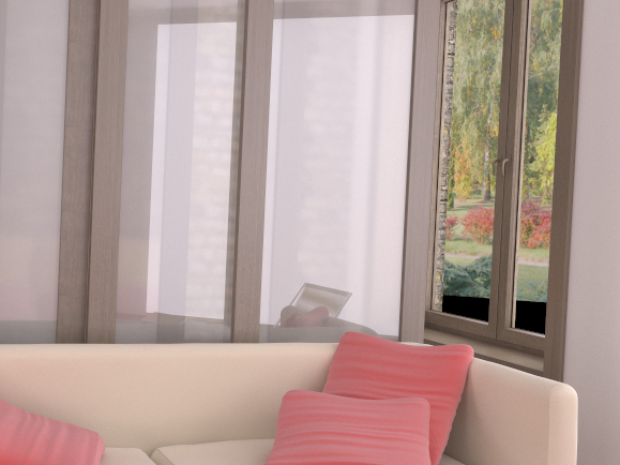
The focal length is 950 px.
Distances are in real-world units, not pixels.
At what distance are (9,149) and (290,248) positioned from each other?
1094 mm

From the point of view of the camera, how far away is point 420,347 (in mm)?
3280

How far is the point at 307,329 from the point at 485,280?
2.51 m

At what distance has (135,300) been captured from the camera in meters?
3.40

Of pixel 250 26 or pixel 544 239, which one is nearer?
pixel 250 26

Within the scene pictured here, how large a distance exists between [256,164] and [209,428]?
973 millimetres

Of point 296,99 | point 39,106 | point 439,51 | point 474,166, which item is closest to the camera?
point 39,106

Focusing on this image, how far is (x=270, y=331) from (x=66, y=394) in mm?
860

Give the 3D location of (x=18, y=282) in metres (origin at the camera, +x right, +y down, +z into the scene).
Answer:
(-1.03, 0.18, 3.27)

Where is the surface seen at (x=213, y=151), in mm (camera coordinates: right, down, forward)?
(-357, -299, 3498)

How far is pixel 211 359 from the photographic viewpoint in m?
3.20

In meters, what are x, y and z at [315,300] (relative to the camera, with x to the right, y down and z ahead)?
(0.02, 0.26, 3.64)

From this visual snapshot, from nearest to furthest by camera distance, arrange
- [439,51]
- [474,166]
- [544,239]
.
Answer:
[544,239], [474,166], [439,51]

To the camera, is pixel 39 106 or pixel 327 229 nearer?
pixel 39 106

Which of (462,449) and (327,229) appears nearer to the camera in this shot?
(462,449)

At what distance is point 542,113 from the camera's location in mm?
5462

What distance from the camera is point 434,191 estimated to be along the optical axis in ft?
21.2

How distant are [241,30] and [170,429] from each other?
4.83ft

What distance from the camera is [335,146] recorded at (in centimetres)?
365

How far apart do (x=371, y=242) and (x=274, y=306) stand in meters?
0.47

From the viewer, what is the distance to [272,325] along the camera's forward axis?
3.57 metres

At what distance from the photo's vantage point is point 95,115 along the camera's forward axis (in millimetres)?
3309

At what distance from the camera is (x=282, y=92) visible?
11.6ft
